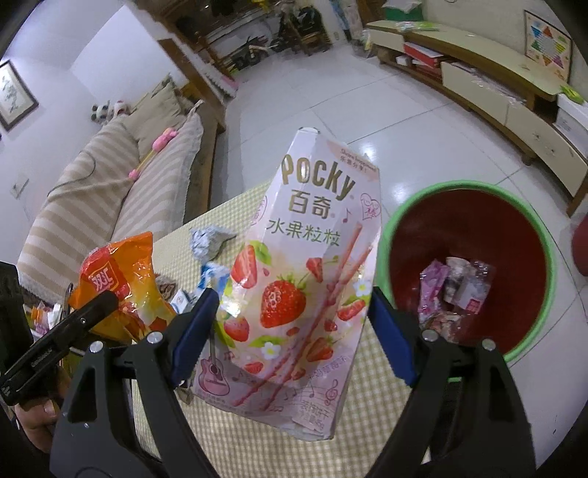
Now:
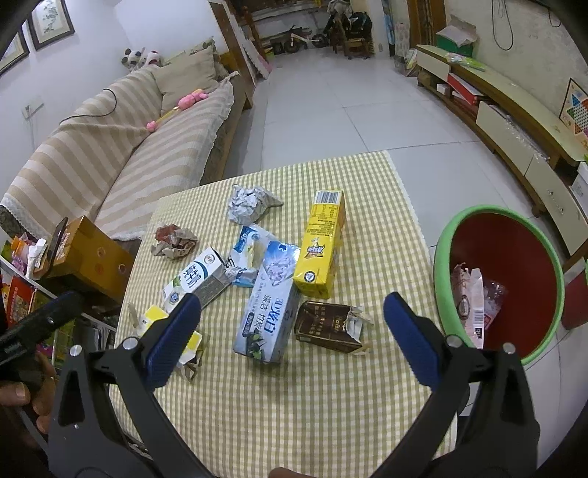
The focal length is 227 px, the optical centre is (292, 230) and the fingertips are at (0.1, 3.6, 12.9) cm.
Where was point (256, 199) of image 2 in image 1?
[208, 238]
